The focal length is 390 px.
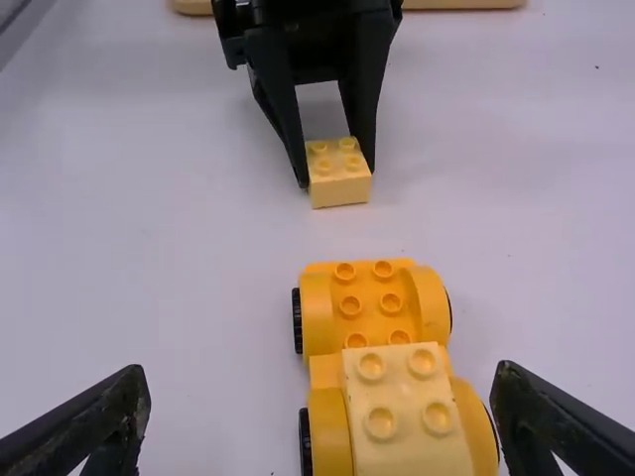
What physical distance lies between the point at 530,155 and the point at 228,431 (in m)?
0.236

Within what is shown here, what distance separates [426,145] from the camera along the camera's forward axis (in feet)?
0.829

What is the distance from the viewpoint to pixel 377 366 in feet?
0.385

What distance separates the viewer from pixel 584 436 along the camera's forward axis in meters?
0.062

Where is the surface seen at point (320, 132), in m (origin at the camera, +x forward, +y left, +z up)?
(0.260, -0.001, 0.074)

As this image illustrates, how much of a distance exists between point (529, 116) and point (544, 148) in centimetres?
3.7

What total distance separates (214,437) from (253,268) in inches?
3.01

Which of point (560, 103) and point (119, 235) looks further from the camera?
point (560, 103)

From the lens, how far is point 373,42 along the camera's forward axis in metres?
0.195

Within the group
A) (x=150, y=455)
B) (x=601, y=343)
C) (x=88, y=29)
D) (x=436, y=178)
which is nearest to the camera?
(x=150, y=455)

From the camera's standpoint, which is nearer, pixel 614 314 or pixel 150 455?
pixel 150 455

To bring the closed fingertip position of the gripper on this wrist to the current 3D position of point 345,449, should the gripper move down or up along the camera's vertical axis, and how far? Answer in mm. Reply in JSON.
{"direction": "down", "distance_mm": 23}

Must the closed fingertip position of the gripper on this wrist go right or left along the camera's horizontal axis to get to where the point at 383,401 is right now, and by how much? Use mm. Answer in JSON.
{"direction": "right", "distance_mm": 18}

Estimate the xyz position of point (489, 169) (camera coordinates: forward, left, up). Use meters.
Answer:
(0.239, -0.105, 0.045)

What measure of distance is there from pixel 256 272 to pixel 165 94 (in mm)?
179

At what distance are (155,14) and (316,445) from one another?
41.7cm

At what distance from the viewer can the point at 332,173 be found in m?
0.206

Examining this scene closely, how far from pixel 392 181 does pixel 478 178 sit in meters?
0.053

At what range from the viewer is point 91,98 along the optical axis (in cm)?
28.2

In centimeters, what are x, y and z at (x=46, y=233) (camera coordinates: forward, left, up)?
(20.2, 14.3, 0.5)

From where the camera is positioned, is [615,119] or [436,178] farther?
[615,119]

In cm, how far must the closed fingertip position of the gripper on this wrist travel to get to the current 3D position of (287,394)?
6.4

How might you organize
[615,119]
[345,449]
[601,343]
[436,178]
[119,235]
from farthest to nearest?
[615,119] > [436,178] > [119,235] > [601,343] > [345,449]

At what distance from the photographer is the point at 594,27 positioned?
0.377 metres

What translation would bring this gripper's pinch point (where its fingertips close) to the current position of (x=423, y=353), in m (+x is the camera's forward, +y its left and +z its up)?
(0.026, -0.032, 0.000)

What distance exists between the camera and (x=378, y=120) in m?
0.270

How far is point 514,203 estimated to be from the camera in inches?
8.69
